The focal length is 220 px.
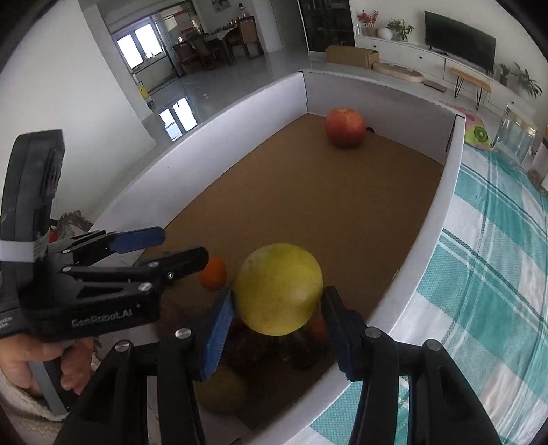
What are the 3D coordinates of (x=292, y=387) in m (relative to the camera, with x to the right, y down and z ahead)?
(0.017, 0.151, 0.155)

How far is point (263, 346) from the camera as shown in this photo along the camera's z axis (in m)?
0.168

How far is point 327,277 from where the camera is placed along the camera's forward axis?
212mm

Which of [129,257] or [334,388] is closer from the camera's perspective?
[334,388]

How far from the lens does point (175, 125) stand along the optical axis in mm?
2027

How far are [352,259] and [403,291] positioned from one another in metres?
0.115

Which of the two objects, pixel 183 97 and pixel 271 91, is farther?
pixel 183 97

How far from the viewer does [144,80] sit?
328.3 centimetres

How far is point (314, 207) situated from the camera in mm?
266

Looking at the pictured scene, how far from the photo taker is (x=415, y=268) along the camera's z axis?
10.8 cm

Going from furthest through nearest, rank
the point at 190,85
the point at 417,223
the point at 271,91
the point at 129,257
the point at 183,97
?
the point at 190,85 > the point at 183,97 > the point at 271,91 > the point at 129,257 > the point at 417,223

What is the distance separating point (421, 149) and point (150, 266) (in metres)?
0.386

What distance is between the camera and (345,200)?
26.2 cm

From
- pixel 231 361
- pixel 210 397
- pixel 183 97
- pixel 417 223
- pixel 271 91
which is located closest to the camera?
pixel 210 397

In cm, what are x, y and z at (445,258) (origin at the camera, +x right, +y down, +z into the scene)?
(20.3, 3.9, 19.3)

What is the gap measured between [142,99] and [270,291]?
10.638ft

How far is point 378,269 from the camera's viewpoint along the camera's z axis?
0.204 metres

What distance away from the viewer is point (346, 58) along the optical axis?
193.7cm

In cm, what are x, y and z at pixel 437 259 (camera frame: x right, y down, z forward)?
(19.1, 4.0, 19.5)

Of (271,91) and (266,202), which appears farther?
(271,91)

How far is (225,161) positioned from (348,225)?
212mm

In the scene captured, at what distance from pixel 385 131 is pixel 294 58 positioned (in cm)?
327.0

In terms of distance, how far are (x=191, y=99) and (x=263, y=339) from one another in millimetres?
3086
